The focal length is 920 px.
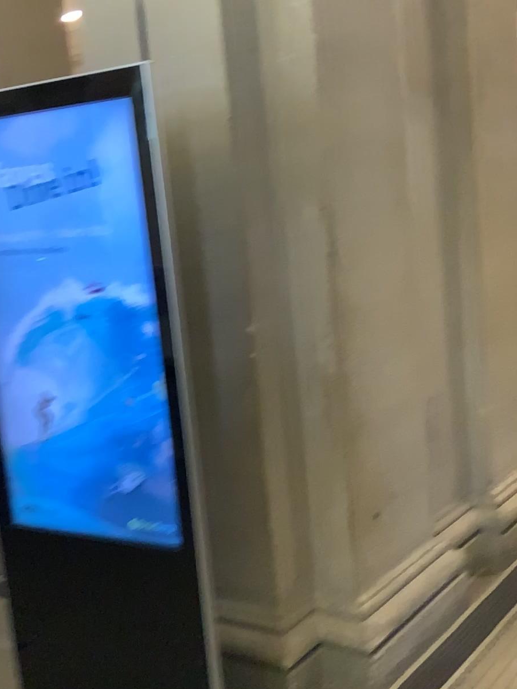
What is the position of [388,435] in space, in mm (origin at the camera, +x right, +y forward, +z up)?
(422, 2950, -297)

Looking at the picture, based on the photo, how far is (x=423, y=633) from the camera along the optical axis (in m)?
3.00

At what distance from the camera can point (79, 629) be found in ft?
8.40

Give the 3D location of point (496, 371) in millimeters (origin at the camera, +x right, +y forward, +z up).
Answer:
(999, 3805, -113)

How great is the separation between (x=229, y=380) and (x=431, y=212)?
109 centimetres

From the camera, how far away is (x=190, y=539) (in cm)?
231

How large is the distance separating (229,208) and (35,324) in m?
0.62

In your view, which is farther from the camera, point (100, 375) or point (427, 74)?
point (427, 74)

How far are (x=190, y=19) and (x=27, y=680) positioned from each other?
1.95 meters

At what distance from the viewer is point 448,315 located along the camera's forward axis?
3520mm

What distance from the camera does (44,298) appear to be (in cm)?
242

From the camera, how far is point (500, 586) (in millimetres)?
3359

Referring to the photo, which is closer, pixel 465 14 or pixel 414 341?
pixel 414 341

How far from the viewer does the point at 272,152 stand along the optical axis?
8.72 feet

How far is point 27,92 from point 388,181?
1.18 m

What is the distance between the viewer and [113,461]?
7.85 ft

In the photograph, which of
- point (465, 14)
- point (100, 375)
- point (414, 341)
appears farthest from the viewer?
point (465, 14)

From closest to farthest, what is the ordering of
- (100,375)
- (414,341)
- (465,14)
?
(100,375) < (414,341) < (465,14)

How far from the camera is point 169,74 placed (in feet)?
8.51

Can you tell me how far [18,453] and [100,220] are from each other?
2.44ft

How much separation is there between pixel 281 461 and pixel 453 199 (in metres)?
1.35

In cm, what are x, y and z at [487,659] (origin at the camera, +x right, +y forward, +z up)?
(73, 287, -101)
